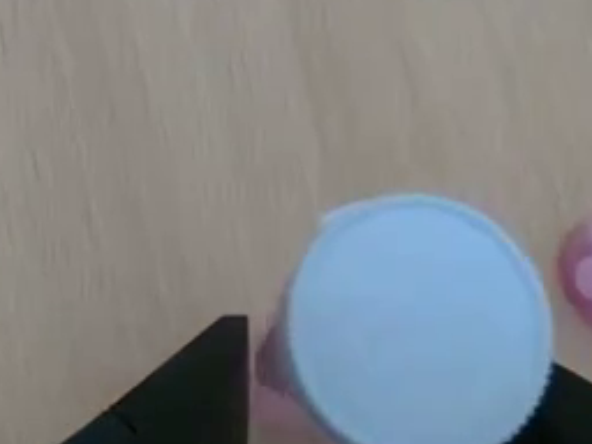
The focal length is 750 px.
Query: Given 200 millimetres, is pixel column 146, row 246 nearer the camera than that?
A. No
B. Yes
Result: B
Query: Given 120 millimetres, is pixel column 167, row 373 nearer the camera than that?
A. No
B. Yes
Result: B
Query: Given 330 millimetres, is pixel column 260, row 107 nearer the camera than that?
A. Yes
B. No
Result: A
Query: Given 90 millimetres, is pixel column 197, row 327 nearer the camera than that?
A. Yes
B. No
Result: B
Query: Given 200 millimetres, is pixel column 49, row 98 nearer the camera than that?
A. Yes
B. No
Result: A
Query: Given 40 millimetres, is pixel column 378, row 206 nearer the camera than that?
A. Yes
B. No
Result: B
